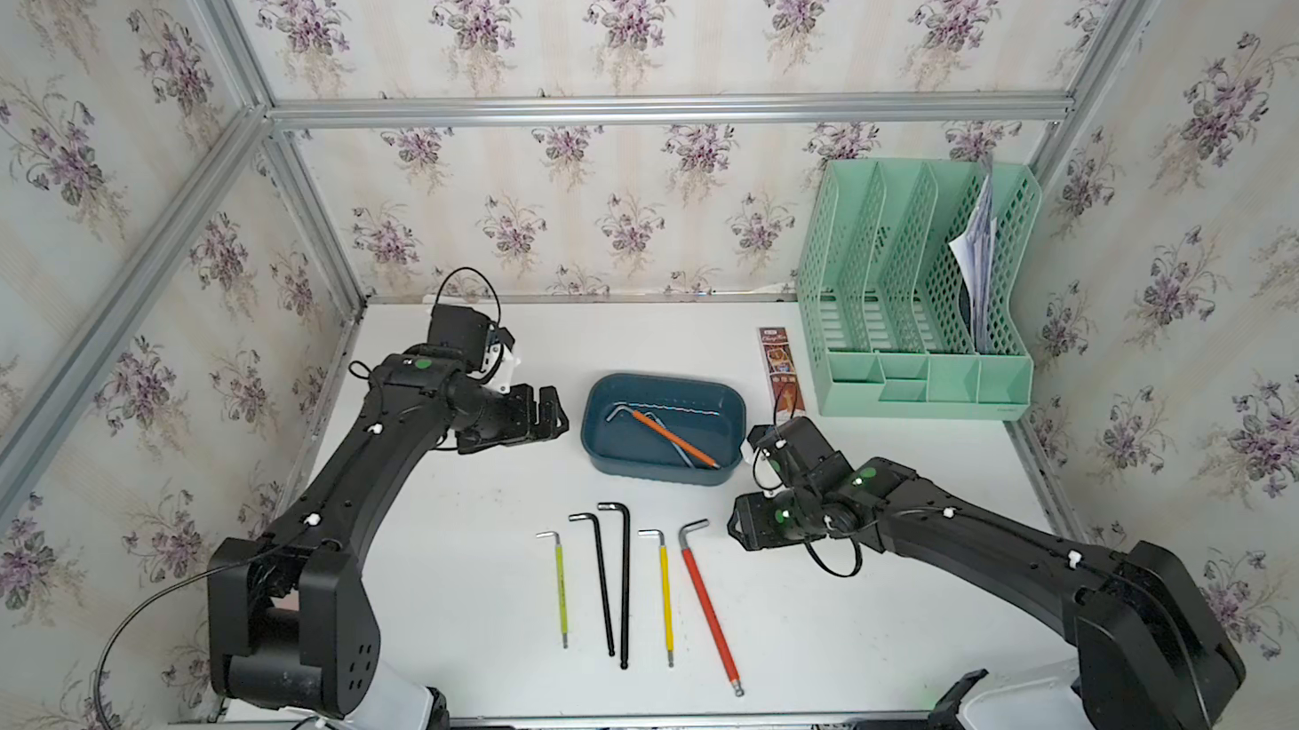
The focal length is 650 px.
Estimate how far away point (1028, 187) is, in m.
1.043
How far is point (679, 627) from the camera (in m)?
0.846
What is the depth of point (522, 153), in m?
1.052
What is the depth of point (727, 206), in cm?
113.7
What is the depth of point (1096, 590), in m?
0.449
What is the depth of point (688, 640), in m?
0.836
